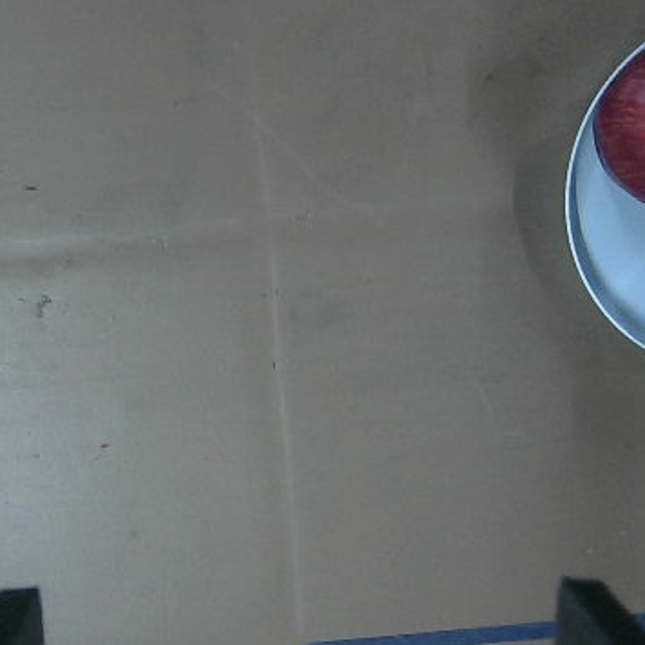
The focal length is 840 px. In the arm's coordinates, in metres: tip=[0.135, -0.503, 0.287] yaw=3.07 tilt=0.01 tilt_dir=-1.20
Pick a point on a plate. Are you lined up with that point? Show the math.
Plate: pixel (624, 241)
Spot straight below the gripper: (260, 367)
Offset right in the picture: about 0.188 m
Offset up in the picture: about 0.064 m
Picture right, in the arm's axes = (cos(yaw), sin(yaw)) = (cos(3.07), sin(3.07)) = (-0.997, 0.072)
Picture up, in the arm's axes = (-sin(yaw), cos(yaw)) = (-0.072, -0.997)
Move = offset right * picture right + offset up * picture up = 0.188 * (-0.997, 0.072) + 0.064 * (-0.072, -0.997) = (-0.192, -0.050) m
New position = tip + move = (0.135, -0.503) + (-0.192, -0.050) = (-0.057, -0.553) m
Distance to move = sqrt((-0.192)^2 + (-0.050)^2) = 0.198 m
Lined up (within 0.02 m)? 0.198 >= 0.02, so no
